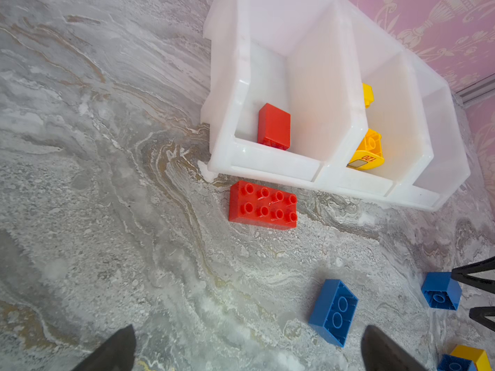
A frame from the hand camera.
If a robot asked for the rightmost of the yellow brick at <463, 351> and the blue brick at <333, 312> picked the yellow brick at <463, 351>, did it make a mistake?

no

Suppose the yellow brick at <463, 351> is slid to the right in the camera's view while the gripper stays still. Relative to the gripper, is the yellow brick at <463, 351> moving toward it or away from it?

away from it

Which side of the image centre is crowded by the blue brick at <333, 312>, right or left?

right

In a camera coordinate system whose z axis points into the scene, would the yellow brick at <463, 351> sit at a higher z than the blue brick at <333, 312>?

yes

